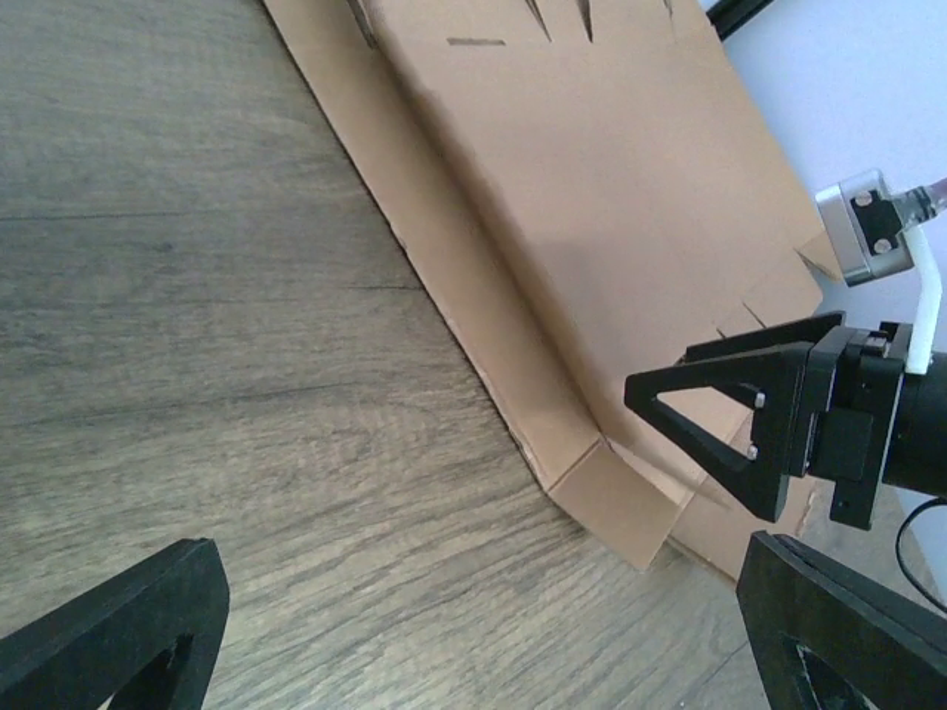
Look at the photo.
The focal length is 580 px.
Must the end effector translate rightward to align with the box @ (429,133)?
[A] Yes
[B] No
[B] No
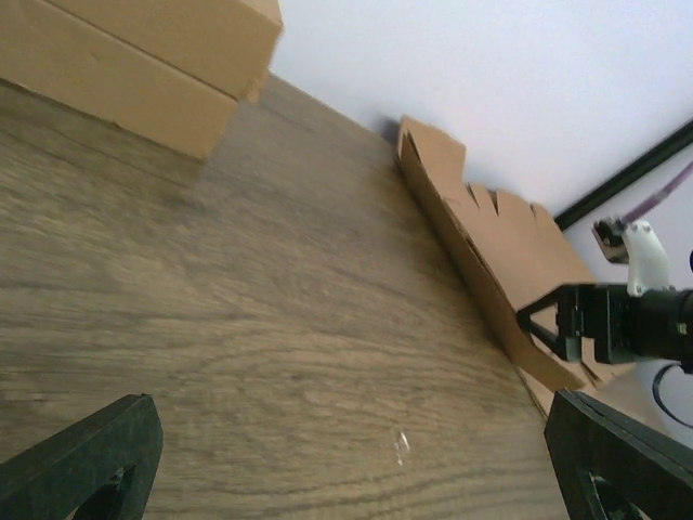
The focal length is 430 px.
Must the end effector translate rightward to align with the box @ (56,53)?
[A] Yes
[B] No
[B] No
